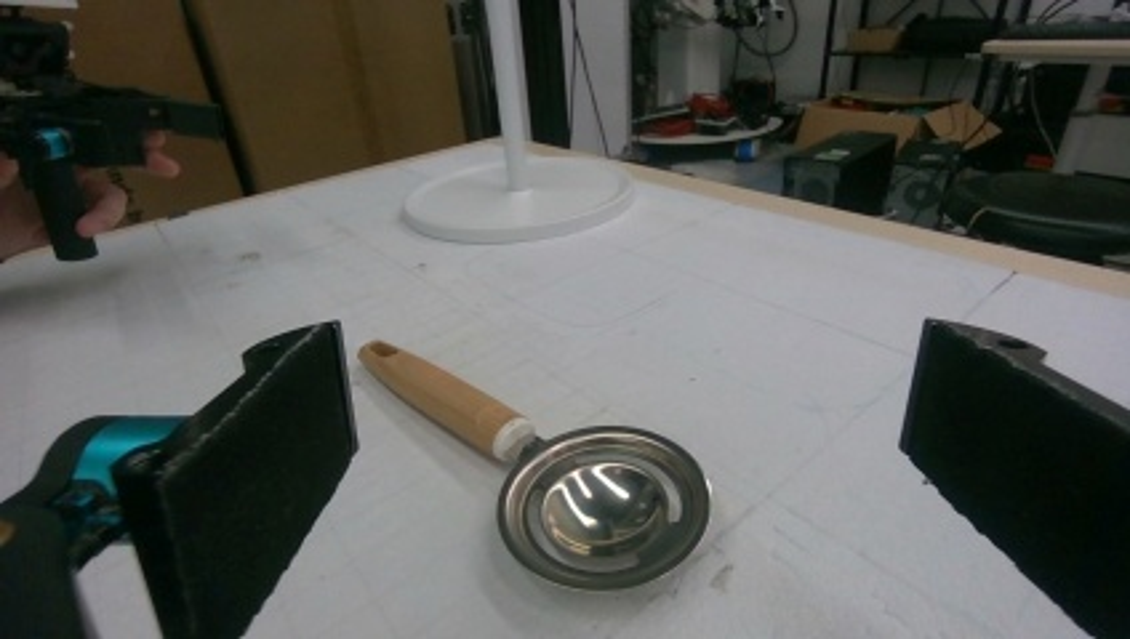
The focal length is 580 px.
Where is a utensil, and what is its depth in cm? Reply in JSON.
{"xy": [606, 488], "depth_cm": 20.1}
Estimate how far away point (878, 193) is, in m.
1.738
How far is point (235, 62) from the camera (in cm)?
164.3
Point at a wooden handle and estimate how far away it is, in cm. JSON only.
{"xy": [491, 427], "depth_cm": 22.6}
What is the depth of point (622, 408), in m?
0.258
